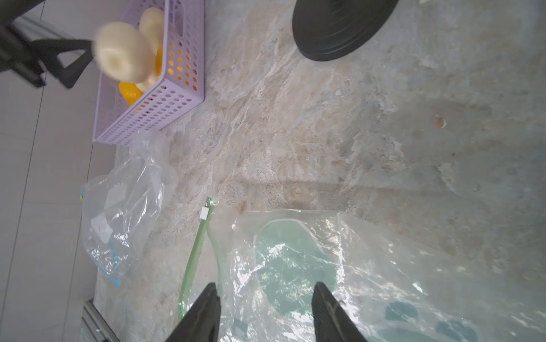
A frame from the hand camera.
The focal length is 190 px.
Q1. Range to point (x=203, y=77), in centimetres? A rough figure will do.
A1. 37 cm.

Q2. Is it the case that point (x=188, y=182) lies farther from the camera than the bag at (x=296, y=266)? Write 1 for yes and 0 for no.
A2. 1

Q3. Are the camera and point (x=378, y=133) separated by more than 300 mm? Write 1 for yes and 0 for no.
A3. 0

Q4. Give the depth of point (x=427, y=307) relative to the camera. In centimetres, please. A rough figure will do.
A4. 15 cm.

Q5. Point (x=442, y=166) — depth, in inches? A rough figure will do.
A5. 6 in.

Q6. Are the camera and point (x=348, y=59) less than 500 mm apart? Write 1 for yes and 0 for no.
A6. 1

